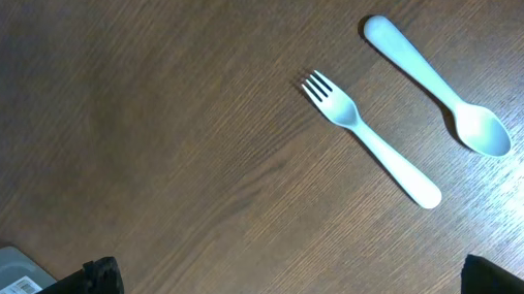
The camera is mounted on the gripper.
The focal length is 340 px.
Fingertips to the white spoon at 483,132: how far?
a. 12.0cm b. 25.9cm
b

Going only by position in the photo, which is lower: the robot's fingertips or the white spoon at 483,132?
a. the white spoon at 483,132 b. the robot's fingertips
b

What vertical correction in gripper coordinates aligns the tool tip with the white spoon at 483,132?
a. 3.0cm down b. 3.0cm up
a

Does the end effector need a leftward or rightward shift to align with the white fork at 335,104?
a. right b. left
a

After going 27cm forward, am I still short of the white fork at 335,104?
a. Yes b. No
b

